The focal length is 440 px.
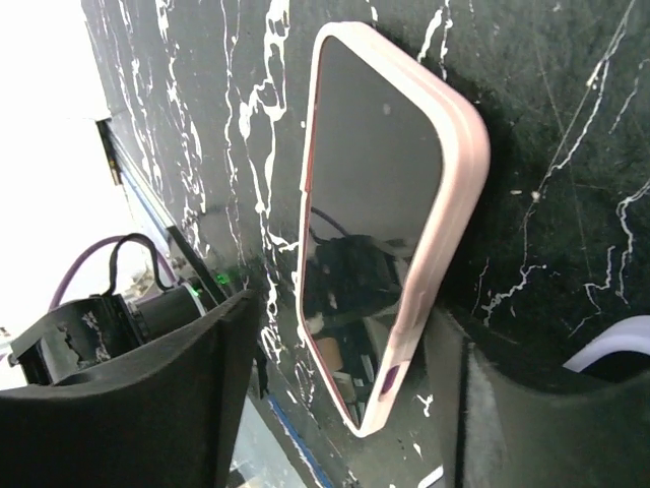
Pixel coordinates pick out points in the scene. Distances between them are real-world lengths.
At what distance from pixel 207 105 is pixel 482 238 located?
7.79 inches

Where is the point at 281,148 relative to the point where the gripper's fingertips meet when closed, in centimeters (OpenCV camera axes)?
(-2.5, -6.3, 5.6)

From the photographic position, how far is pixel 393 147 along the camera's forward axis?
0.12m

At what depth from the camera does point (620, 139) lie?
0.08 m

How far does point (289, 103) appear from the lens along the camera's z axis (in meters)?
0.18

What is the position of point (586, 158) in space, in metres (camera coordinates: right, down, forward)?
(0.056, -0.018, 0.089)

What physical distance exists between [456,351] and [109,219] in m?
0.68

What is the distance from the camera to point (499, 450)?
0.07 metres

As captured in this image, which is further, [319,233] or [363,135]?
[319,233]

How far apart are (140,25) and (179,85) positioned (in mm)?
64

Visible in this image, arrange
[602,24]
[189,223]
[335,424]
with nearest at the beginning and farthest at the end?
[602,24] < [335,424] < [189,223]

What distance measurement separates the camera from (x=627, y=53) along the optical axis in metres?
0.08

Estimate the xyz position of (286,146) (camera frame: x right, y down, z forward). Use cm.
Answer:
(-1.7, -4.3, 20.0)

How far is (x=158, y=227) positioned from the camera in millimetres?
534

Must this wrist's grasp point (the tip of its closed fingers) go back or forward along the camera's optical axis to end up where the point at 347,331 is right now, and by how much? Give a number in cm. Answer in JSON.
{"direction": "forward", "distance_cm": 2.4}

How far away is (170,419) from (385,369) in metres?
0.09

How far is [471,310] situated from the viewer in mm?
135

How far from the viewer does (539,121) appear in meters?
0.10

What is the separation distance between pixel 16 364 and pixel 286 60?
344 millimetres

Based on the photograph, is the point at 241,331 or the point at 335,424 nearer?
the point at 241,331

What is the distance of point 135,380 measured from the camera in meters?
0.07

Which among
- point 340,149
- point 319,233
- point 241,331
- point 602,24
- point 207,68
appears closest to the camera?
point 602,24

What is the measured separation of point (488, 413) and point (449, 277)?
0.238ft

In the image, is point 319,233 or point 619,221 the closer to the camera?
point 619,221

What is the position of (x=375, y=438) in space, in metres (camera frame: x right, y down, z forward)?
(0.027, 0.104, 0.232)

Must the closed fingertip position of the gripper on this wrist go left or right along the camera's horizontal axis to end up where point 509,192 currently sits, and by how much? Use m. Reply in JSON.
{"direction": "right", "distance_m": 0.042}

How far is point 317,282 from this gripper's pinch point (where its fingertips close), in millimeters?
42
